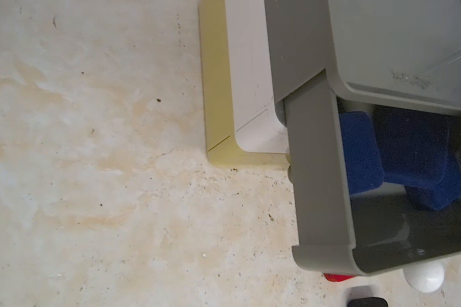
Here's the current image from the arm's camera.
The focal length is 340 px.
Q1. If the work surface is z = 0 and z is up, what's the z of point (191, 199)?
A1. Measured up from the work surface, point (191, 199) is at 0.0 centimeters.

